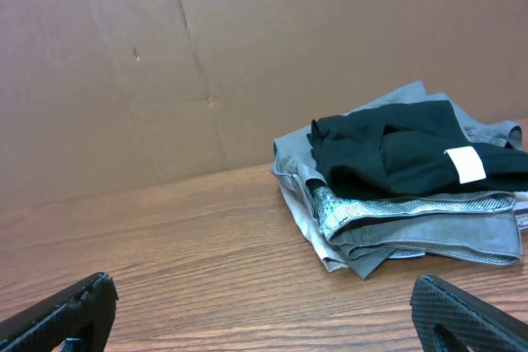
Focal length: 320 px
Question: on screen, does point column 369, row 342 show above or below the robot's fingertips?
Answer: Below

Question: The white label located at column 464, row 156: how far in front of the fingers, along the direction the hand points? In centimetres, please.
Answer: Approx. 21.2 centimetres

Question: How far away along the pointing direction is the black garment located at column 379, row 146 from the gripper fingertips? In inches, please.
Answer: Approx. 9.6 inches

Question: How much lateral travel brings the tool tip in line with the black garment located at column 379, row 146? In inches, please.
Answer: 4.8 inches to the right

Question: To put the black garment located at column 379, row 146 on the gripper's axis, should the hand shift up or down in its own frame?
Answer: Down

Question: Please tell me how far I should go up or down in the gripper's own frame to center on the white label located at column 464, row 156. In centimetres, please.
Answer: 3.9 centimetres down

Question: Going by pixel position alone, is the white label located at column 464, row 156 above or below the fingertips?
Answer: Above

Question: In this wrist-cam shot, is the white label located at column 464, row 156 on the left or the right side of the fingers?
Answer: Right

